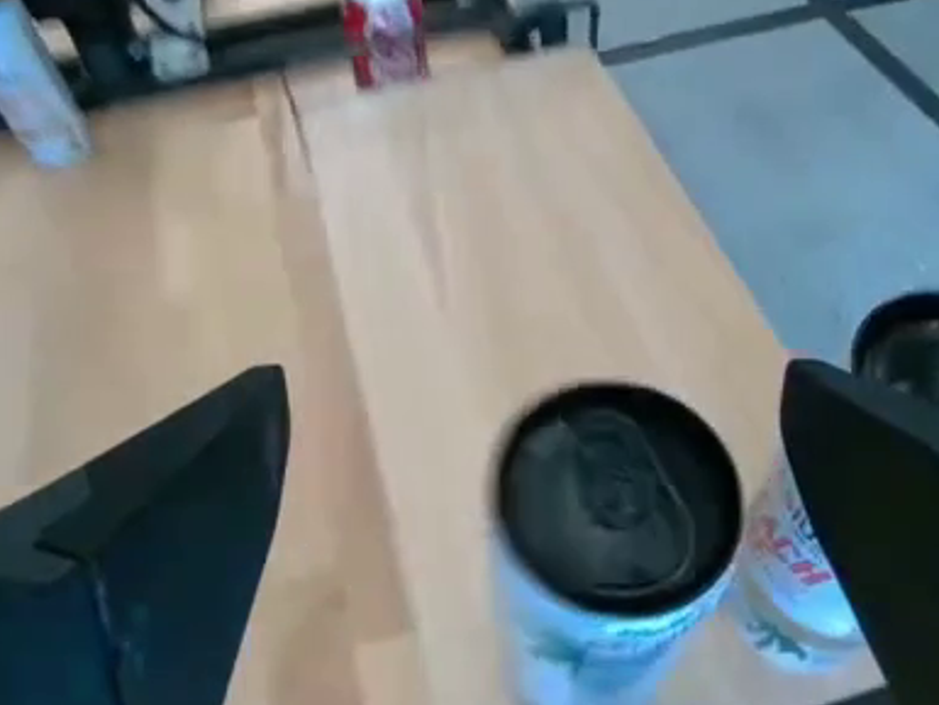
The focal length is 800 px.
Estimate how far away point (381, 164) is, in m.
0.463
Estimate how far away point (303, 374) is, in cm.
54.8
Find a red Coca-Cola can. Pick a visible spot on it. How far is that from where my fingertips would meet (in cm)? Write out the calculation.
Where the fingertips would meet: pixel (538, 418), depth ≈ 10.9 cm
Red Coca-Cola can: pixel (381, 3), depth ≈ 61.0 cm
Ahead = object depth − fingertip depth = 61.0 − 10.9 = 50.1 cm
Right of the fingertips ≈ -7.1 cm
Down from the fingertips ≈ -23.2 cm
Distance = √(ahead² + right² + down²) = √(50.1² + (-7.1)² + (-23.2)²) = 55.7 cm
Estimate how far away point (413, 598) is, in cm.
30.7
